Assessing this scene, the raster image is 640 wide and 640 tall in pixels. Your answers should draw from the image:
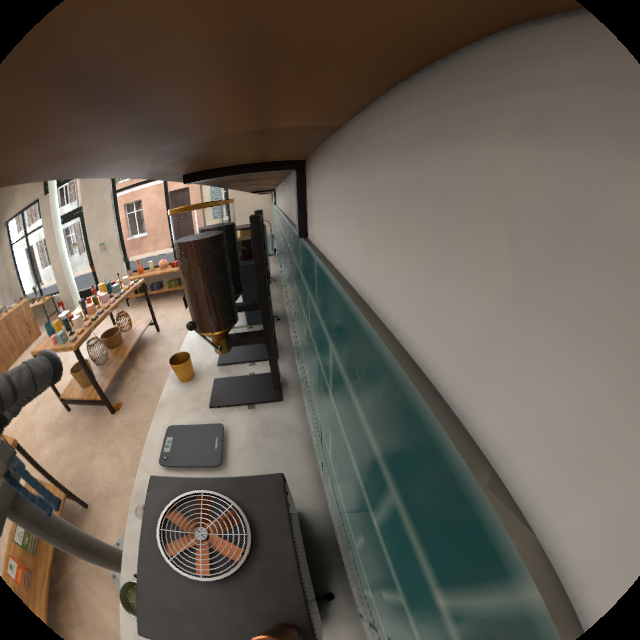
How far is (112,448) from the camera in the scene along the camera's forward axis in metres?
1.357

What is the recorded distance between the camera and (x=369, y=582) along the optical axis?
0.548 feet

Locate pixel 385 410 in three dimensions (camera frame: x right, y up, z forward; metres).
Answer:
(0.034, -0.048, 0.121)

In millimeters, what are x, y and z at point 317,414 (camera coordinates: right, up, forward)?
(-5, -184, 458)

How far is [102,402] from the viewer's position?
1.593 metres

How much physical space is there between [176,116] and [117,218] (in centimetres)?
560.7

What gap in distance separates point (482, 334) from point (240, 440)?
796mm

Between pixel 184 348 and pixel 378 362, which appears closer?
pixel 378 362

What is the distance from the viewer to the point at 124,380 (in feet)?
6.902

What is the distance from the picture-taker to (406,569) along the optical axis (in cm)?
8.8

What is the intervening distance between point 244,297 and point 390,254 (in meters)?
1.194

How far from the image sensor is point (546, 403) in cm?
3.8

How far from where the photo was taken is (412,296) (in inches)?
3.92

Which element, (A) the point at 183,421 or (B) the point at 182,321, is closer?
(A) the point at 183,421

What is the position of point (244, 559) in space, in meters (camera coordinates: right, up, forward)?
(-0.111, -0.351, 0.228)

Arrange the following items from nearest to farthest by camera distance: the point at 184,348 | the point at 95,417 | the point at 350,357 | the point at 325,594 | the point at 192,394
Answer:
the point at 350,357
the point at 325,594
the point at 192,394
the point at 184,348
the point at 95,417

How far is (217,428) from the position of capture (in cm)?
70.9

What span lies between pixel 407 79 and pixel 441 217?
6.3 centimetres

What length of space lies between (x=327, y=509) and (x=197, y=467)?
400 millimetres

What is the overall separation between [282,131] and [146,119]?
0.105 m

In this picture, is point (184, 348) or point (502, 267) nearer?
point (502, 267)

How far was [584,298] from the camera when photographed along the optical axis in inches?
1.11

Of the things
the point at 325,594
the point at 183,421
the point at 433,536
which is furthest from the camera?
the point at 183,421
